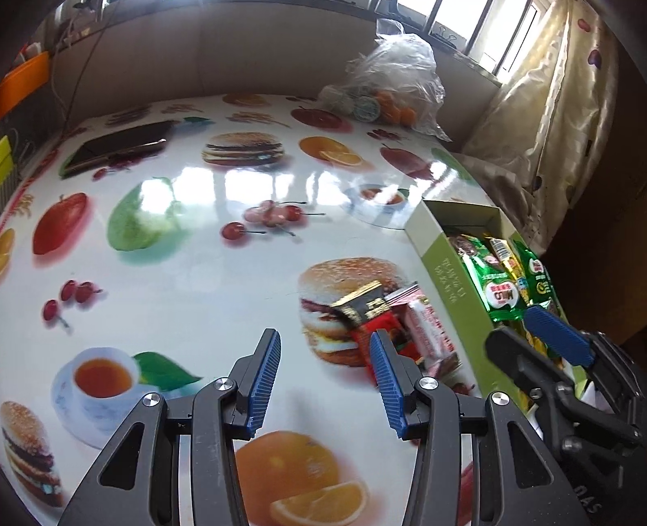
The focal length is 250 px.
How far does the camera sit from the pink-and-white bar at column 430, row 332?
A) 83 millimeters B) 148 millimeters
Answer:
B
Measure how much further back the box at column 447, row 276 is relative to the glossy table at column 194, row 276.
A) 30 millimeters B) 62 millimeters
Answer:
A
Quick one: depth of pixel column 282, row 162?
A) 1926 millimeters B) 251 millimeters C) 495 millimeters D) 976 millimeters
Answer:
B
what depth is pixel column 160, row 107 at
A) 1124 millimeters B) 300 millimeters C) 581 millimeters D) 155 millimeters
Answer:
B
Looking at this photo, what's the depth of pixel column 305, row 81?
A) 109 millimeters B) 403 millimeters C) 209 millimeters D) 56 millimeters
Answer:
B
